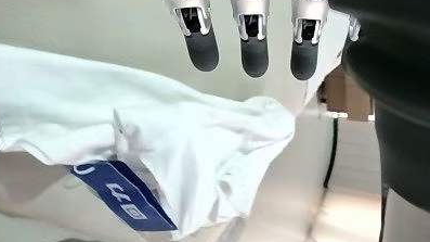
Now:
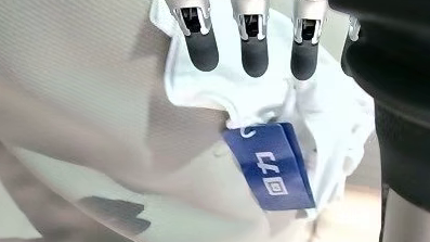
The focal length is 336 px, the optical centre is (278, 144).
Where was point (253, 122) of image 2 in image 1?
[91, 159]
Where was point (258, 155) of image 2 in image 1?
[108, 186]
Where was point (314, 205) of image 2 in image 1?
[176, 227]
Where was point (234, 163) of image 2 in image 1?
[91, 192]
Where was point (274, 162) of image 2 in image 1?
[124, 192]
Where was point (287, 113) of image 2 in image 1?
[121, 151]
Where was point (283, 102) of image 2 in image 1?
[113, 143]
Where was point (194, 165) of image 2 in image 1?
[51, 195]
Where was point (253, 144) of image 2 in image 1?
[99, 177]
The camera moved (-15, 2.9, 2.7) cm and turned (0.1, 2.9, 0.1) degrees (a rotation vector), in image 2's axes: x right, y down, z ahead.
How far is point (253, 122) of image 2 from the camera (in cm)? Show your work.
Same point in image 1: (91, 159)
Lens distortion: small
Without the rotation = (91, 159) rotated by (-0.1, -2.9, -0.1) degrees = (68, 160)
Disparity in x = 68 - 253 = -185 px
Pixels from centre = 68 - 278 = -210 px
Depth = (focal length × move right - pixels from centre × move ahead) / disparity = (336 × (-15) - (-210) × 2.7) / (-185) = (-5040 - (-567)) / (-185) = -4473 / (-185) = 24.2 cm
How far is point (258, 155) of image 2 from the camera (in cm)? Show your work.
Same point in image 1: (108, 186)
Lens distortion: small
Without the rotation = (108, 186) rotated by (-0.1, -2.9, -0.1) degrees = (86, 188)
Disparity in x = 86 - 258 = -172 px
Pixels from centre = 86 - 278 = -192 px
Depth = (focal length × move right - pixels from centre × move ahead) / disparity = (336 × (-15) - (-192) × 2.7) / (-172) = (-5040 - (-518.4)) / (-172) = -4521.6 / (-172) = 26.3 cm
